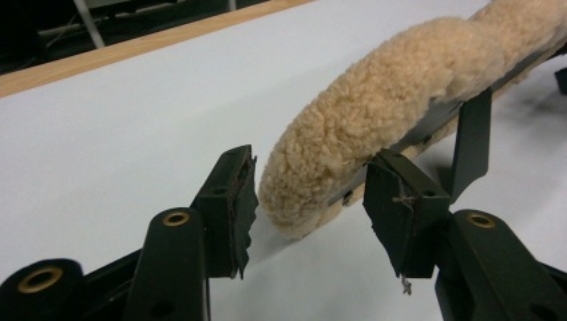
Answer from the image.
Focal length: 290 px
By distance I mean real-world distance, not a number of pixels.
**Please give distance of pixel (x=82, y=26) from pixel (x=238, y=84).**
approximately 167 cm

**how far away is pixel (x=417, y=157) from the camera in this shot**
approximately 23 cm

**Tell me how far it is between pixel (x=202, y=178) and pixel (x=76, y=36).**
approximately 173 cm

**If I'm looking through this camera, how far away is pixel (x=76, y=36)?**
approximately 147 cm

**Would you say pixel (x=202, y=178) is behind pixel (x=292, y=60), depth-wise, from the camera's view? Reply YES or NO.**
NO

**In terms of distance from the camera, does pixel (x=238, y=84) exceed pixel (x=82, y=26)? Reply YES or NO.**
NO

